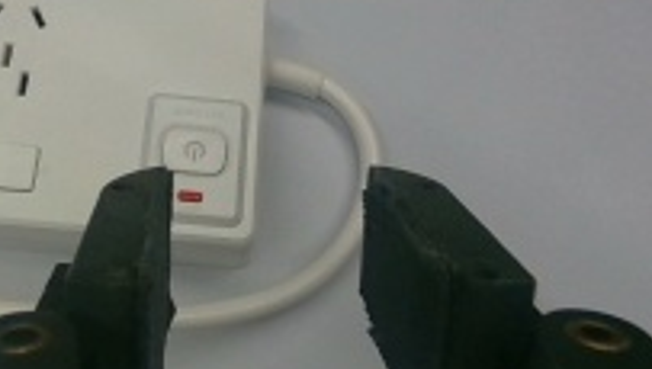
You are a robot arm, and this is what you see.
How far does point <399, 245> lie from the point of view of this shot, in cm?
About 9 cm.
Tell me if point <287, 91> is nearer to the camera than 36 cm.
Yes.
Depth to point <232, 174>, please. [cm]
About 19 cm.
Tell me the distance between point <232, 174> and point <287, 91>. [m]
About 0.05 m.
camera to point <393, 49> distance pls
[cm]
About 25 cm.
